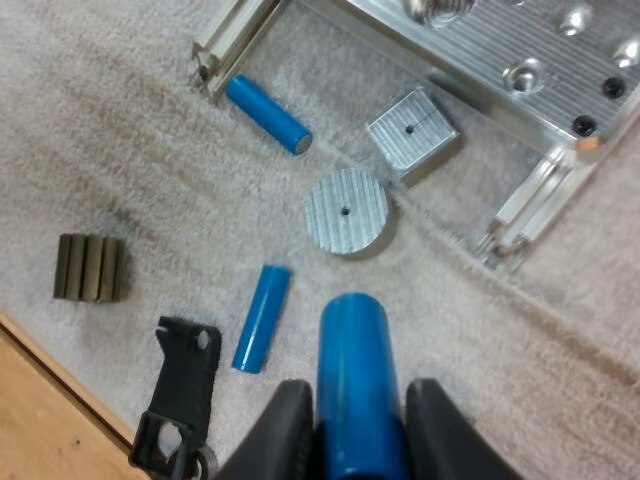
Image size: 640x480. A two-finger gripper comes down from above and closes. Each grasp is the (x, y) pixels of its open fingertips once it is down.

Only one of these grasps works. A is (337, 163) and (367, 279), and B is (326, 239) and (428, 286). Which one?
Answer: A

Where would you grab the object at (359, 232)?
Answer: [[347, 152], [362, 288]]

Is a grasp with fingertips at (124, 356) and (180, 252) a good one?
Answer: No

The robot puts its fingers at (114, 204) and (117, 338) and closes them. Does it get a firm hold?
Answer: Yes

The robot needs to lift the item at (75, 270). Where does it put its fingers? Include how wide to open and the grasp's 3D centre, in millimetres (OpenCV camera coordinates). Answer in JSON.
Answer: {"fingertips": [[75, 321], [130, 222]], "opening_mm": 75, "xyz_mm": [-149, 15, 405]}

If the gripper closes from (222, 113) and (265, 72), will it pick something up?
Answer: Yes

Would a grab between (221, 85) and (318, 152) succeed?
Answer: No

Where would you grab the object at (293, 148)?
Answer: [[249, 139], [290, 92]]

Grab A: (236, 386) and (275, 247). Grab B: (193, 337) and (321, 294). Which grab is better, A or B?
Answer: A

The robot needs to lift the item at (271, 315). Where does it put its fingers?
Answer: [[237, 309], [293, 328]]

